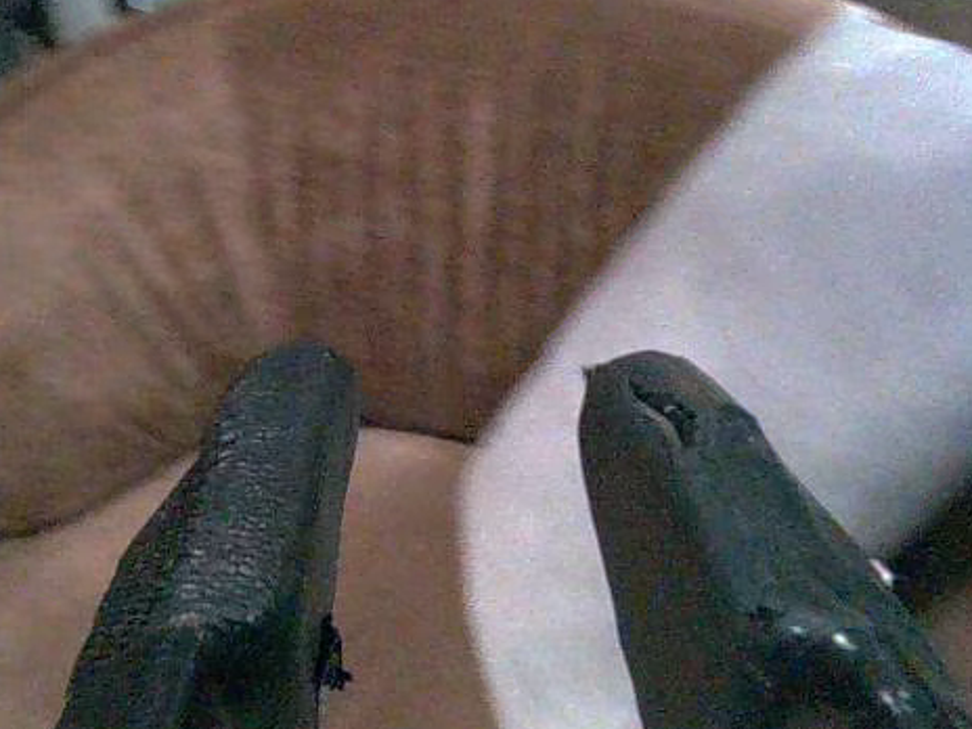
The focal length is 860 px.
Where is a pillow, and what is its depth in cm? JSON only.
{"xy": [853, 256], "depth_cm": 34.7}
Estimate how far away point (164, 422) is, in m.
0.694
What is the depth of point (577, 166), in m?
0.596
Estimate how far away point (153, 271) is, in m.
0.651
